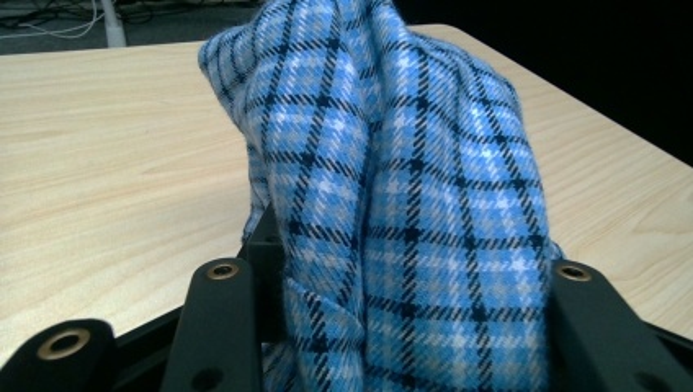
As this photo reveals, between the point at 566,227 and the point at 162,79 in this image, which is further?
the point at 162,79

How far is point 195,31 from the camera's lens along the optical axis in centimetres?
178.0

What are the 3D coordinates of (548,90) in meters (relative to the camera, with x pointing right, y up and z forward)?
(0.225, 0.118, 0.393)

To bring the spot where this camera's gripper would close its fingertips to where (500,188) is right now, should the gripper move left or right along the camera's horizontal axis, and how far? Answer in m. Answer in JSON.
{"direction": "right", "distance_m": 0.018}

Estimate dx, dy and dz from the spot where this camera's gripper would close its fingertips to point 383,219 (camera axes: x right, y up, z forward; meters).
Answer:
(-0.003, 0.003, -0.052)

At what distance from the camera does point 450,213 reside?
0.060 m

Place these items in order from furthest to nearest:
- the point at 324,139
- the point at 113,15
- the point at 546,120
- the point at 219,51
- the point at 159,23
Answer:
the point at 159,23
the point at 113,15
the point at 546,120
the point at 219,51
the point at 324,139

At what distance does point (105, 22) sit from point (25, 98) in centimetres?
173.4

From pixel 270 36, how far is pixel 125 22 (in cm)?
215.1

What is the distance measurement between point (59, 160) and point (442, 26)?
46.3 centimetres

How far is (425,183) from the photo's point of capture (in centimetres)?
6.0

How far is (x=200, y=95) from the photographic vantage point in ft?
0.911

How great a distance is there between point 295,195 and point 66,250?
0.550 ft

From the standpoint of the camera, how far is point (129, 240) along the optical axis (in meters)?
0.178

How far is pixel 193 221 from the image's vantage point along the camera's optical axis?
7.59 inches

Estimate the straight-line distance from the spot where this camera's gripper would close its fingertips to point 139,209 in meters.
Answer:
0.146

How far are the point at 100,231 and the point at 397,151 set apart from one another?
0.590 feet

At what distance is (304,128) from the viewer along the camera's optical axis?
0.063m

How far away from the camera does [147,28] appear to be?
172.8cm

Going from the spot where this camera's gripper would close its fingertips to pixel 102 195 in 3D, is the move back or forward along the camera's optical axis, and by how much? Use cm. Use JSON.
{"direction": "forward", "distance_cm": 8.1}

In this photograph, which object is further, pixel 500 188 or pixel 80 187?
pixel 80 187

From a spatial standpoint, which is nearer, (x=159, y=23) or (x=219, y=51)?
(x=219, y=51)

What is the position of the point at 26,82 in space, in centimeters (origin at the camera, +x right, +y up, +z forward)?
(-23.1, 8.2, 25.5)

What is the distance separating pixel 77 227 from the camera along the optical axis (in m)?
0.178

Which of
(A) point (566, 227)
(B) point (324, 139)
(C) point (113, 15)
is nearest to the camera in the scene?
(B) point (324, 139)

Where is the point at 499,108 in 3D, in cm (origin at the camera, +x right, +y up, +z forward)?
(3.2, 1.8, 7.3)

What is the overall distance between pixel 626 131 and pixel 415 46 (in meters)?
0.395
